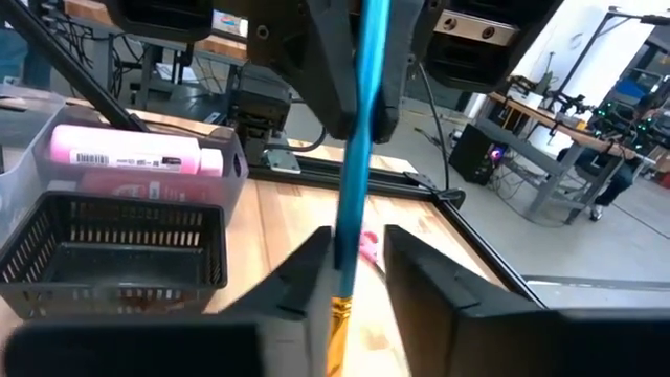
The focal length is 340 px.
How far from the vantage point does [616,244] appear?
3.13 metres

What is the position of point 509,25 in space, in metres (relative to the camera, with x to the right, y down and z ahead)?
(0.082, -0.074, 0.157)

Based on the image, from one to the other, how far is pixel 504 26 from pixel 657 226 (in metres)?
4.88

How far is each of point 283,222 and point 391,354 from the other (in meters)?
0.21

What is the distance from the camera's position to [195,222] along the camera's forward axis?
0.35 metres

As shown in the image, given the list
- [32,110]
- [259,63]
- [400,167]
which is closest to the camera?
[259,63]

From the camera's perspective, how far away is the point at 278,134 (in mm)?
616

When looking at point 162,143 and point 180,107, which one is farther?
point 180,107

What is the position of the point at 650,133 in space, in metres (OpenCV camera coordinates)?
(2.803, -0.455, 2.976)

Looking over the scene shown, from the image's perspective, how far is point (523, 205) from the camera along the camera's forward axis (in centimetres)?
314.7

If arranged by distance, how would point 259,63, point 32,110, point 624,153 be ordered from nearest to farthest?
point 259,63 → point 32,110 → point 624,153

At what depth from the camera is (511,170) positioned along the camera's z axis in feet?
11.01

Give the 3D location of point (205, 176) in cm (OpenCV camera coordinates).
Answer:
(-13.9, -1.0, 37.3)

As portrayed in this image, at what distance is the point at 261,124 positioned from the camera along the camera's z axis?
49.9cm

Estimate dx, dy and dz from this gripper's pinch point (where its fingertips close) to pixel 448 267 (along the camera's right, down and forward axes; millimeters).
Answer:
(15, 0, -34)

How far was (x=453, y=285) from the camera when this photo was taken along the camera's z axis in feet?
0.22

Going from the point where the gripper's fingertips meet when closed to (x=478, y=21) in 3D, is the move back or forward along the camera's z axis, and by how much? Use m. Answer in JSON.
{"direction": "forward", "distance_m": 0.044}

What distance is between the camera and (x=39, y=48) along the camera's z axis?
0.38 m

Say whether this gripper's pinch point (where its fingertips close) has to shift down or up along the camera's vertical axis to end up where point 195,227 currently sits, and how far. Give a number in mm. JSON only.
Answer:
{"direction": "down", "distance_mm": 26}

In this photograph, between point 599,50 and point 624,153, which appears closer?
point 624,153

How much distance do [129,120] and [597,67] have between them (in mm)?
4546

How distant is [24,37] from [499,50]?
18.78 inches

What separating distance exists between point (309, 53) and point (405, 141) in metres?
3.85

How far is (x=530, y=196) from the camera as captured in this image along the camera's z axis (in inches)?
125.48

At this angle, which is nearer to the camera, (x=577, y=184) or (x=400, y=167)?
(x=400, y=167)

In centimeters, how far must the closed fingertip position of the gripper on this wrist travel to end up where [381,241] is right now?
39.2

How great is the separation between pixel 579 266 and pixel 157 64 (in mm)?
3543
